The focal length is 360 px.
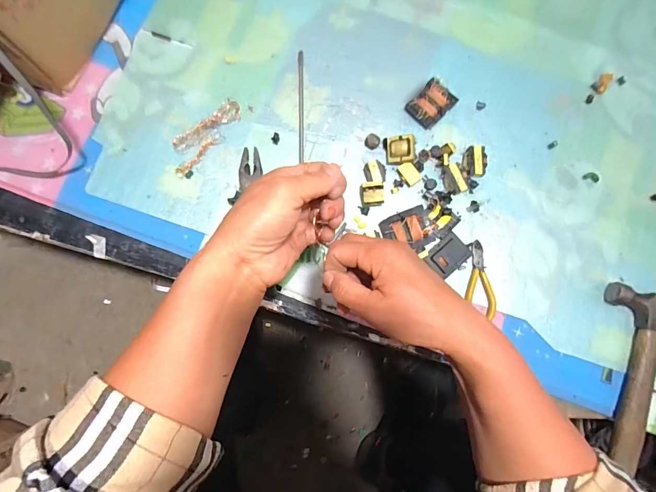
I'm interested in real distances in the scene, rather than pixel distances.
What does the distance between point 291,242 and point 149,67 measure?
40.2 centimetres

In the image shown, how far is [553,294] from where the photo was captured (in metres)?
0.476

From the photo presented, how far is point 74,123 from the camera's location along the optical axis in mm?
501

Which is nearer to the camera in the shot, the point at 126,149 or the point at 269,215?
the point at 269,215

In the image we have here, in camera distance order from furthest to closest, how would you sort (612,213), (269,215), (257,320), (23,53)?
1. (257,320)
2. (612,213)
3. (23,53)
4. (269,215)

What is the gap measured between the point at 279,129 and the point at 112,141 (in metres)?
0.231

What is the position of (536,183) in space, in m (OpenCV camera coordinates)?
(0.288, -0.087, 0.502)

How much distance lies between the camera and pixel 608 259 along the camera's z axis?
1.597 ft

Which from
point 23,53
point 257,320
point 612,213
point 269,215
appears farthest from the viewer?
point 257,320

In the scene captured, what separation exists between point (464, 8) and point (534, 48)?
0.393 ft

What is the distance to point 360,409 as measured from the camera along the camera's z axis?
733 mm

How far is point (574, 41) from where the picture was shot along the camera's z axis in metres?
0.533

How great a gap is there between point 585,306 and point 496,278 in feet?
0.403

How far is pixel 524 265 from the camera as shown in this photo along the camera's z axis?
0.482m

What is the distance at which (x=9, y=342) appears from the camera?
0.757 metres

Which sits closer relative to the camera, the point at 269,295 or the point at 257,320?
the point at 269,295

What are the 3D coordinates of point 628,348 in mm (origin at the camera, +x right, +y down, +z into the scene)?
(390, 133, 471)

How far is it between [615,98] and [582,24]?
12.3 centimetres

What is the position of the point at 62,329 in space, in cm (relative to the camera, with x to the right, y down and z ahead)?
(-55.6, 17.4, 75.8)

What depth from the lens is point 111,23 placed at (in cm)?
52.9

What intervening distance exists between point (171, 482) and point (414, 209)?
0.379m

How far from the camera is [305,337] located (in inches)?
29.15

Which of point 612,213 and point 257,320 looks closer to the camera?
point 612,213
